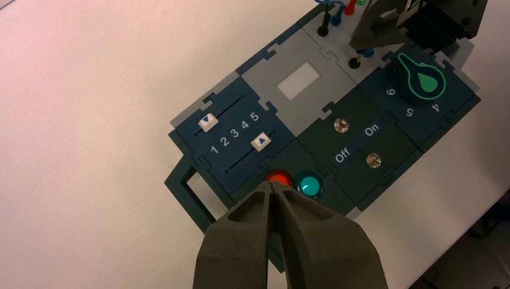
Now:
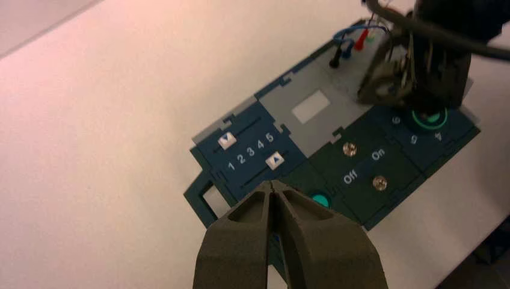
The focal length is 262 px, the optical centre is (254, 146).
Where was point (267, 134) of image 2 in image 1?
[252, 113]
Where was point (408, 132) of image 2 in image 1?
[404, 105]
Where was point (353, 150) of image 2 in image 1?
[345, 126]
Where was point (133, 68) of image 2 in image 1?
[105, 46]
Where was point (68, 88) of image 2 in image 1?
[34, 71]
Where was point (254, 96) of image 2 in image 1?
[236, 71]
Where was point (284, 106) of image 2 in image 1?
[269, 81]
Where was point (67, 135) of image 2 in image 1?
[38, 123]
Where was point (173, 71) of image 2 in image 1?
[149, 48]
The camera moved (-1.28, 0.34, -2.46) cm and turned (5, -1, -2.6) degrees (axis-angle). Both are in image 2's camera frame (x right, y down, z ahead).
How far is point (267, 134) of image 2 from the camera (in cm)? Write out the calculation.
Same point in image 1: (252, 113)
Lens distortion: small
Corrected for the turn = (252, 113) rotated by (-5, 1, 2.6) degrees = (258, 136)
Parallax in x = 258 - 267 = -9 px, too small to triangulate
Estimated depth ≈ 32.9 cm
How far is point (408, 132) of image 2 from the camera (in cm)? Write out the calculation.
Same point in image 1: (404, 105)
Lens distortion: small
Corrected for the turn = (404, 105) rotated by (-5, 1, 2.6) degrees = (410, 135)
Parallax in y = 135 - 132 = 3 px, too small to triangulate
Estimated depth ≈ 32.8 cm
